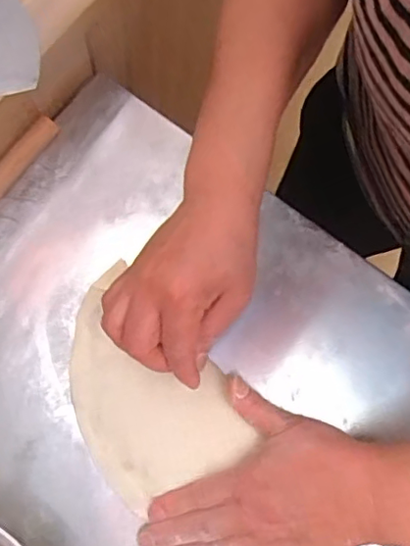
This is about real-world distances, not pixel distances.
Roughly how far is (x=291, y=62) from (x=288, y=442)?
0.824ft

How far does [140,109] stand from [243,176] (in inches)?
6.33

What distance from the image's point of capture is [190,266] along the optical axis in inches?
14.08

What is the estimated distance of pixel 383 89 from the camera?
29.8cm

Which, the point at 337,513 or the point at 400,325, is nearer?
the point at 337,513

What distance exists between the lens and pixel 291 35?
372mm

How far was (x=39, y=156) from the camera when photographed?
0.472 m

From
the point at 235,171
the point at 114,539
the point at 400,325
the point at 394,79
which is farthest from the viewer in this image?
the point at 400,325

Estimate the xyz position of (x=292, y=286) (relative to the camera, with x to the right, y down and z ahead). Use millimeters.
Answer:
(70, 10, 480)

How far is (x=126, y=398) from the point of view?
427 mm

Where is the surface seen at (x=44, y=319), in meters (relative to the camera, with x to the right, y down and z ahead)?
(-0.125, 0.035, 0.444)

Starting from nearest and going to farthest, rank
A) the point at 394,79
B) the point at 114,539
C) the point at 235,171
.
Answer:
the point at 394,79 < the point at 235,171 < the point at 114,539

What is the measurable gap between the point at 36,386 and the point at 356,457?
0.751 feet

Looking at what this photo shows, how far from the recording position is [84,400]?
1.430 feet

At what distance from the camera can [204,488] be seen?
16.09 inches

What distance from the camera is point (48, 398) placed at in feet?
1.430

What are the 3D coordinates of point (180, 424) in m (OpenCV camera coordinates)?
(-0.018, 0.107, 0.422)

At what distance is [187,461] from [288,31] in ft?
0.988

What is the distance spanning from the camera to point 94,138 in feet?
1.570

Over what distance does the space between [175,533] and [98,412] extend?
0.315 ft

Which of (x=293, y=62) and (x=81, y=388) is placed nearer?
(x=293, y=62)

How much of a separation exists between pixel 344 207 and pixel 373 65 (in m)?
0.501

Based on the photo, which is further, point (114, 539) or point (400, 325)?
point (400, 325)
